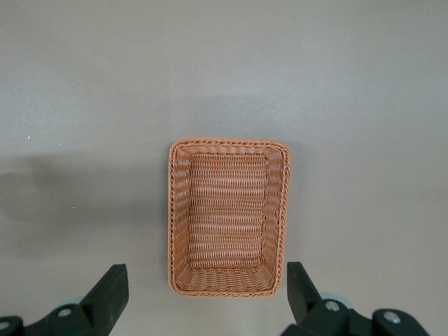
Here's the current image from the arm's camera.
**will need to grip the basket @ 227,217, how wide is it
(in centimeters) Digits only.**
24.0

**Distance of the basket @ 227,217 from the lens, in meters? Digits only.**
0.610

